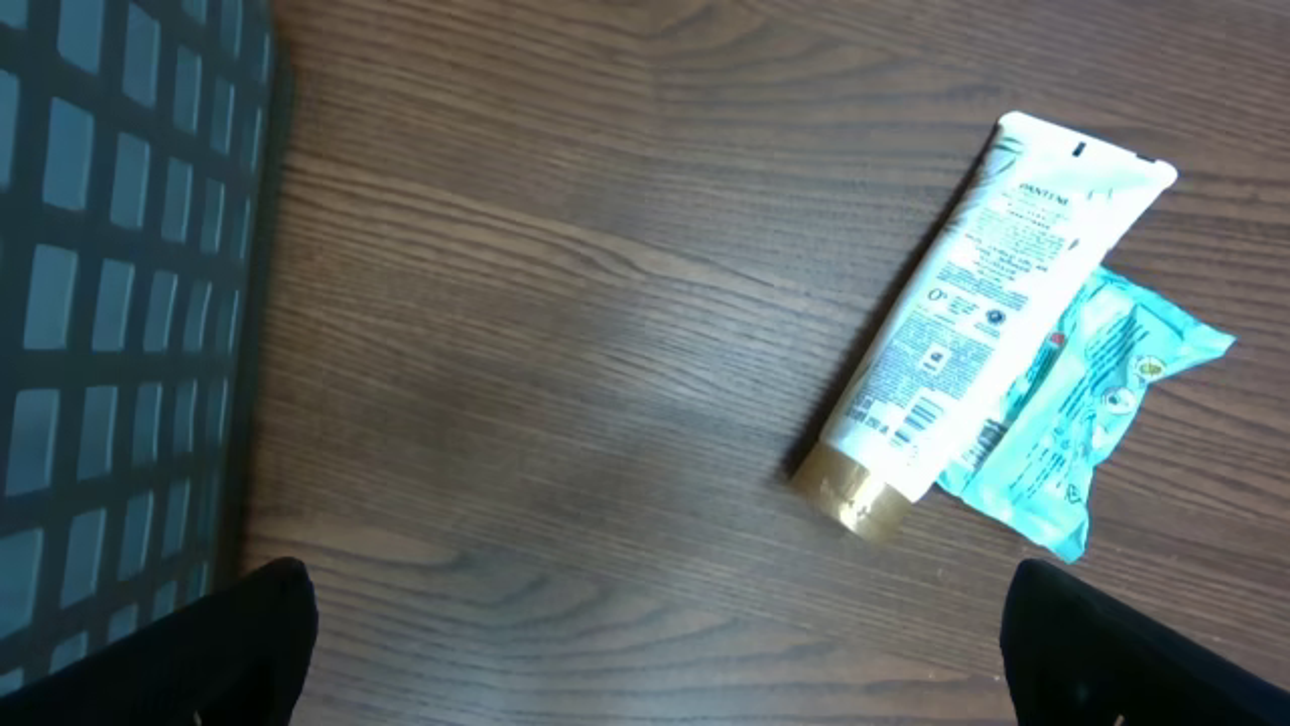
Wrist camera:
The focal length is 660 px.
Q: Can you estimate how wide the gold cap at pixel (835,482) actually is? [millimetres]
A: Looks like 24 millimetres.
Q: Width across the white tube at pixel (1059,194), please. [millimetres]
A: 61 millimetres or so.
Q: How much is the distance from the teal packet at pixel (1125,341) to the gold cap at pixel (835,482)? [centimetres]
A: My estimate is 14.1 centimetres.
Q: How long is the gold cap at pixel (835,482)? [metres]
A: close to 0.047 metres
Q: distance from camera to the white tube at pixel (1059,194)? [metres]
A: 0.288 metres, roughly.
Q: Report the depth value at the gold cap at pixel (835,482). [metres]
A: Looks like 0.277 metres.
